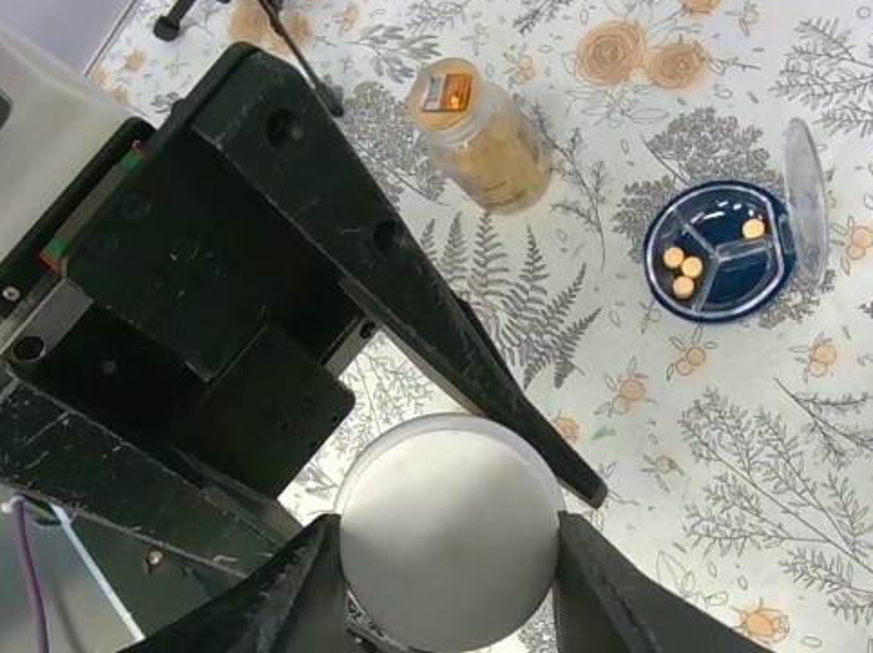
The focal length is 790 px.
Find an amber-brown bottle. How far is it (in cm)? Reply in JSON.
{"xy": [488, 134], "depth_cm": 38.7}
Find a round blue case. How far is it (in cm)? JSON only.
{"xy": [719, 299], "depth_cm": 39.4}
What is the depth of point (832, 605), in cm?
36.3
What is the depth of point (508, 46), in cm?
47.8
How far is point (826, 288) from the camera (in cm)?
38.3
